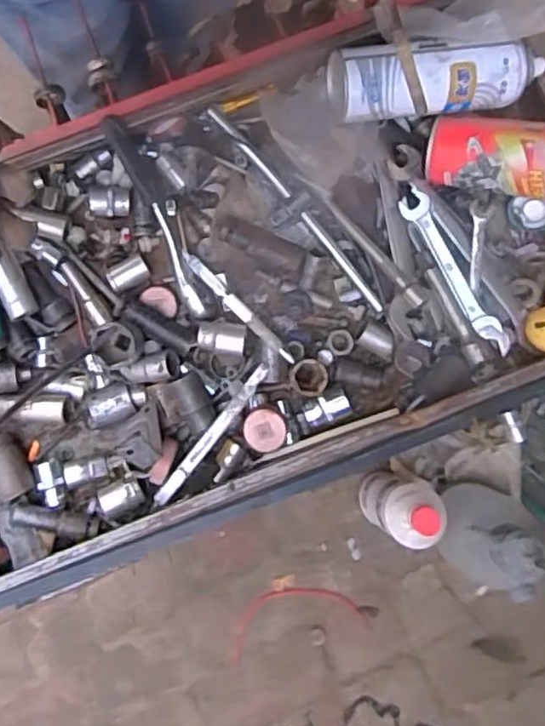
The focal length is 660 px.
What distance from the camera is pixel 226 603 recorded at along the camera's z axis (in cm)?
127.4

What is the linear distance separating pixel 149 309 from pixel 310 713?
0.946 metres

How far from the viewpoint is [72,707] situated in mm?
1230

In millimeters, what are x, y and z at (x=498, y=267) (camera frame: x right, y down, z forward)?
(208, -94, 641)

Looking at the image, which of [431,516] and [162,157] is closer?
[162,157]

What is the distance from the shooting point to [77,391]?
596 millimetres

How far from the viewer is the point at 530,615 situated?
1361 mm

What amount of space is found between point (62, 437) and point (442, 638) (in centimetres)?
95.4

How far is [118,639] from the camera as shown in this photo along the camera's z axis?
1249mm

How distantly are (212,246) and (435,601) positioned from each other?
3.119ft

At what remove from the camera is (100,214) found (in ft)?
1.984

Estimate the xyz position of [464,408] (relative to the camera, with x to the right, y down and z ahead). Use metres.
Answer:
(0.155, 0.031, 0.590)

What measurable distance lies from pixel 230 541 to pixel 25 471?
0.726m

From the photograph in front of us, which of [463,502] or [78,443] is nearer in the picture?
[78,443]

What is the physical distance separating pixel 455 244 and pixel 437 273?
0.035m

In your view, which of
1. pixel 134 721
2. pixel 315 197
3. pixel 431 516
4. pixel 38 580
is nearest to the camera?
pixel 38 580

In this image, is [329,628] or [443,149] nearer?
[443,149]

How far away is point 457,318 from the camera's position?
0.603 m

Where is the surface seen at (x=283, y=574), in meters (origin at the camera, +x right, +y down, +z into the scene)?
(0.009, 0.361, 1.289)

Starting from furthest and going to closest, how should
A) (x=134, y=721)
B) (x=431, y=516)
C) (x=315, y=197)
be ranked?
1. (x=134, y=721)
2. (x=431, y=516)
3. (x=315, y=197)

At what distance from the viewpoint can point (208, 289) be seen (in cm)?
60.8

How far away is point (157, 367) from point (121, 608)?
2.641 ft

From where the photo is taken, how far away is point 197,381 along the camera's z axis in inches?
23.46
